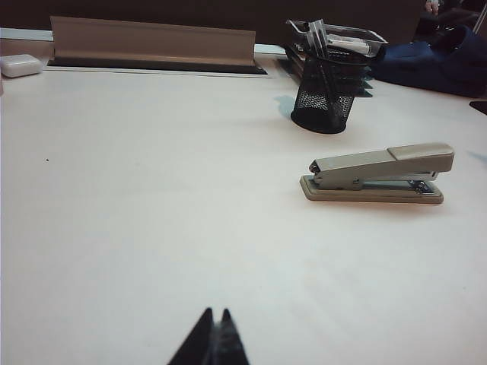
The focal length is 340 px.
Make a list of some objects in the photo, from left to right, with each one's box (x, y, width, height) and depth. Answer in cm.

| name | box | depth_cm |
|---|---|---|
| white eraser | [0, 54, 43, 24] | 49.3 |
| black mesh pen holder | [291, 52, 77, 82] | 45.8 |
| beige stapler | [301, 143, 153, 61] | 35.7 |

